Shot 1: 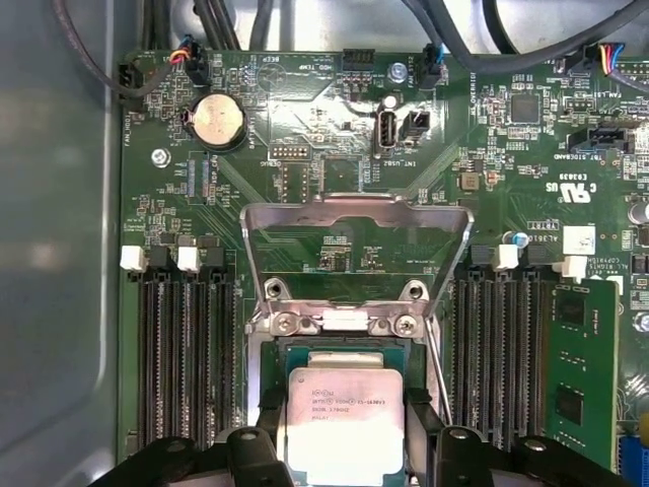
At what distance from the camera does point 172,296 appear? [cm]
15.7 centimetres
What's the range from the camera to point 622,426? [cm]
15.9 centimetres
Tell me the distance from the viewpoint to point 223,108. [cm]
15.5 centimetres
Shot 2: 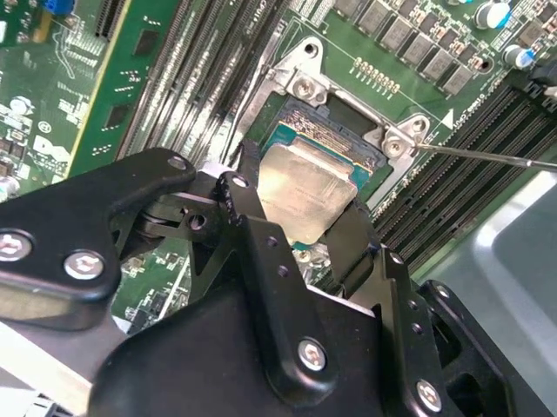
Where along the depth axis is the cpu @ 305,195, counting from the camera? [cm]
14.3 centimetres
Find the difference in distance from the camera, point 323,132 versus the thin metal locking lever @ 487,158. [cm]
3.3 centimetres
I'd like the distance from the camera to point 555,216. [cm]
14.7 centimetres
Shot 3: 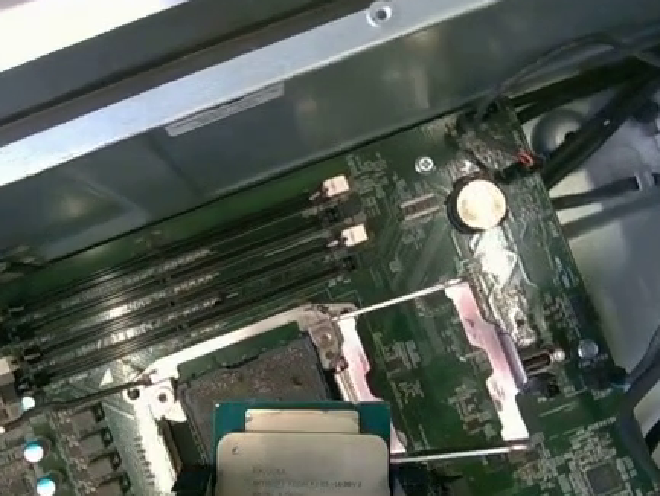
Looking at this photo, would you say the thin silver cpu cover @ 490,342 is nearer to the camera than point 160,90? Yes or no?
No
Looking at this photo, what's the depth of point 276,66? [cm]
10.4 centimetres
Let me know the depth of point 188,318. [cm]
24.4 centimetres
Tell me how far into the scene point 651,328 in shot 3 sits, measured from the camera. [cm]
27.6 centimetres
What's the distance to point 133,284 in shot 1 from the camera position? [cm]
15.8 centimetres
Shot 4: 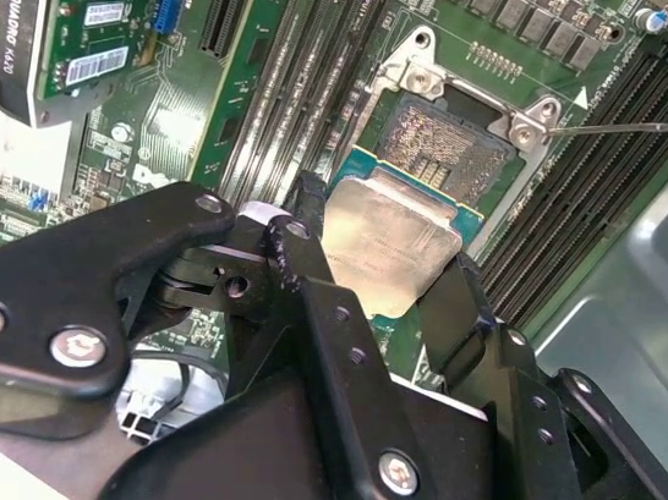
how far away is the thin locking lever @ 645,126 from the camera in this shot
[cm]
17.9 centimetres
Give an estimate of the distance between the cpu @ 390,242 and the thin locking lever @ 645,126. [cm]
11.6 centimetres
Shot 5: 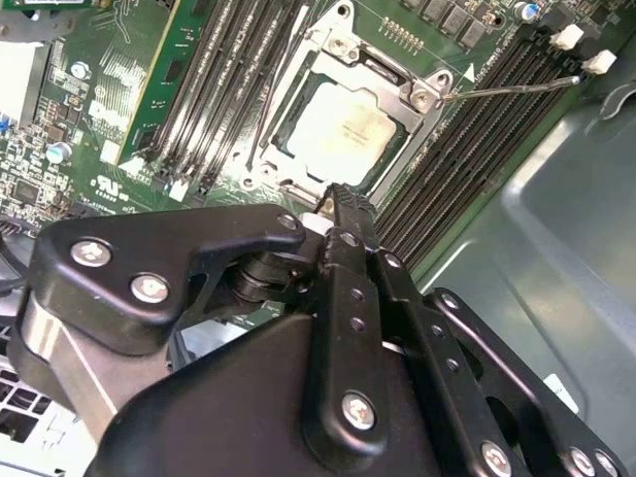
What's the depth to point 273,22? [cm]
17.7 centimetres
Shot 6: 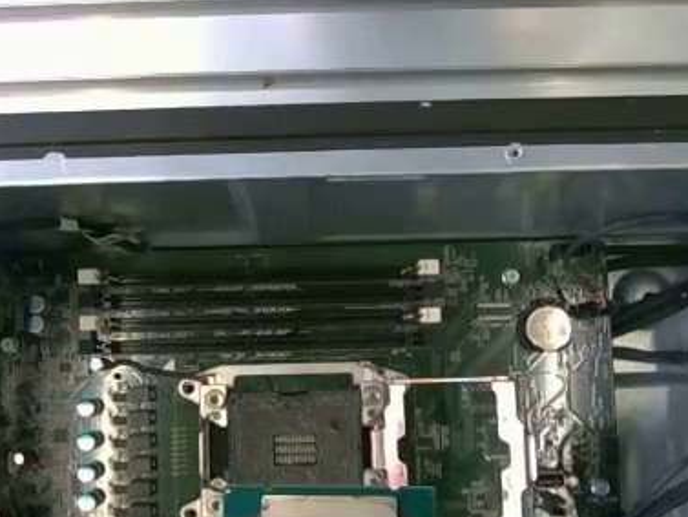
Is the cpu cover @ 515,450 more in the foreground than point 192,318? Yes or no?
Yes
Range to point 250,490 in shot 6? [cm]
15.1 centimetres
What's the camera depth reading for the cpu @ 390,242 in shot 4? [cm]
14.1 centimetres
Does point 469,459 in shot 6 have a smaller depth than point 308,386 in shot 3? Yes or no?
No
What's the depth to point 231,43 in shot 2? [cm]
13.1 centimetres
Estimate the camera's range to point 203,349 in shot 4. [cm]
25.5 centimetres
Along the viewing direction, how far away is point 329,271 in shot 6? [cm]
32.7 centimetres
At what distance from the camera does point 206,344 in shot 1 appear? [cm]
15.8 centimetres
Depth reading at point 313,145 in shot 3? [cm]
23.0 centimetres
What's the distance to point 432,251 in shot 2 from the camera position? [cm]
18.0 centimetres
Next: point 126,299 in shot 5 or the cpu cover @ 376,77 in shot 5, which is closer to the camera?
Point 126,299 in shot 5
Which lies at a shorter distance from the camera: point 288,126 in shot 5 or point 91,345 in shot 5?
Point 91,345 in shot 5
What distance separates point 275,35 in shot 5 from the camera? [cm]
18.0 centimetres
